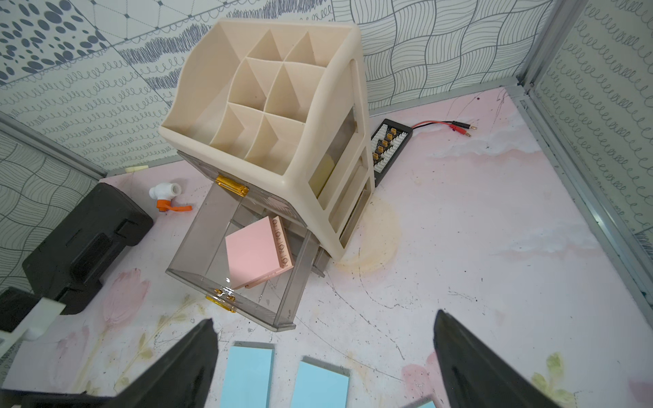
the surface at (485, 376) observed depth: 0.066 metres
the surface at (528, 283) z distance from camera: 0.329 metres
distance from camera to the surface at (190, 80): 0.284 metres
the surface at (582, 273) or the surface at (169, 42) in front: the surface at (582, 273)
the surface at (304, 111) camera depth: 0.257 metres
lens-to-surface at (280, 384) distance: 0.350 metres
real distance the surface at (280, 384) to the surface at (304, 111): 0.371 metres
